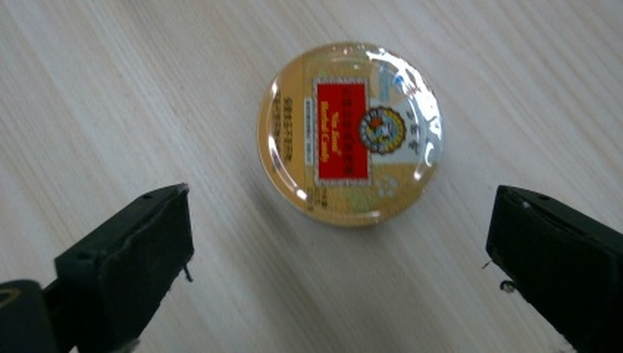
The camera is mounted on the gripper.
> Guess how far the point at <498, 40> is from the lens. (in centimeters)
approx. 14.5cm
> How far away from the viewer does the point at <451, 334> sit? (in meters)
approx. 0.134m
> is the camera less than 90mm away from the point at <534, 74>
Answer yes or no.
no
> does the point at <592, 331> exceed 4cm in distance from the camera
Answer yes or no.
yes
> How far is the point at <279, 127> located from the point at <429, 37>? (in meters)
approx. 0.084m
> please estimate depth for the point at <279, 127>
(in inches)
approx. 4.6in
